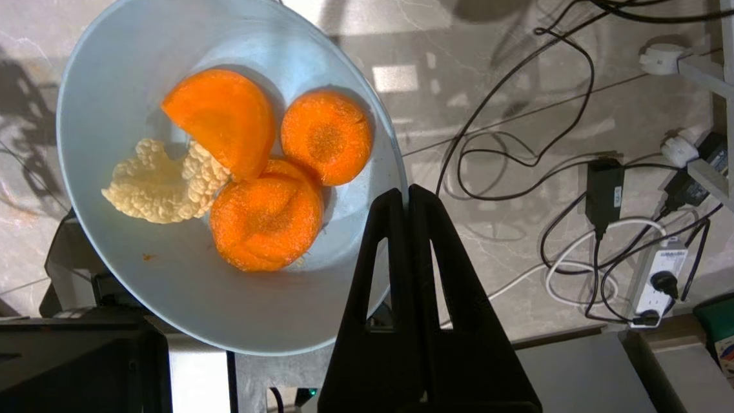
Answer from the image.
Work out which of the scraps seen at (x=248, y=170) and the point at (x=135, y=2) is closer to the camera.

Looking at the scraps seen at (x=248, y=170) and the point at (x=135, y=2), what sits nearer the lens is the point at (x=135, y=2).

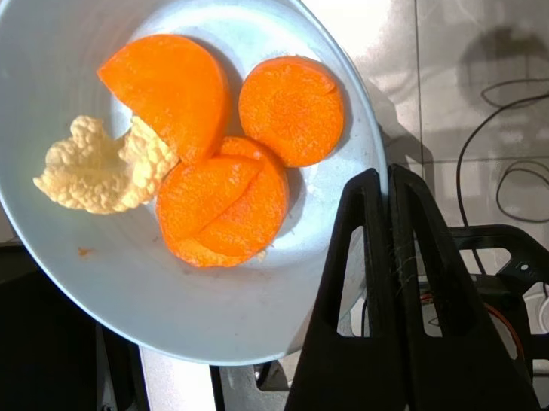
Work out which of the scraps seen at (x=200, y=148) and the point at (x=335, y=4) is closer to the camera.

Looking at the scraps seen at (x=200, y=148) and the point at (x=335, y=4), what sits nearer the lens is the scraps seen at (x=200, y=148).

